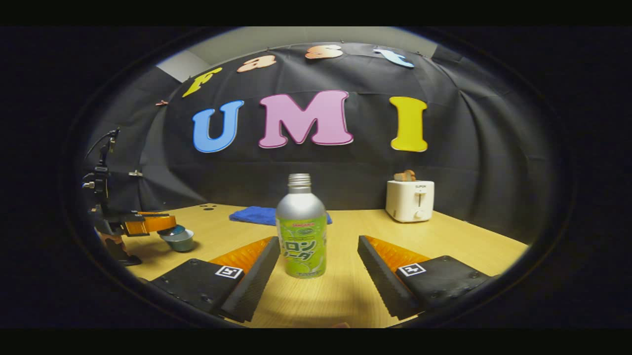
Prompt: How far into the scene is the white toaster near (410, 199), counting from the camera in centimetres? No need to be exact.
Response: 44 cm

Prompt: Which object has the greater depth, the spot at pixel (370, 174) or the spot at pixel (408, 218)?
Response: The spot at pixel (370, 174)

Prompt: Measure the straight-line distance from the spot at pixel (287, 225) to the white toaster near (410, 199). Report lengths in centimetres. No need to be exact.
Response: 42 cm

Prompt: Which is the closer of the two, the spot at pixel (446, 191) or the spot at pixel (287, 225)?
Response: The spot at pixel (287, 225)

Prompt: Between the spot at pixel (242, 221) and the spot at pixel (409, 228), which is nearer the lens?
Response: The spot at pixel (409, 228)

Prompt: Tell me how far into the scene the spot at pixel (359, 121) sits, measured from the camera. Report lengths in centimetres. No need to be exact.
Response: 55 cm

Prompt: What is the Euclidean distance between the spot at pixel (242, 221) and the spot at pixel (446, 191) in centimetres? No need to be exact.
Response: 89 cm

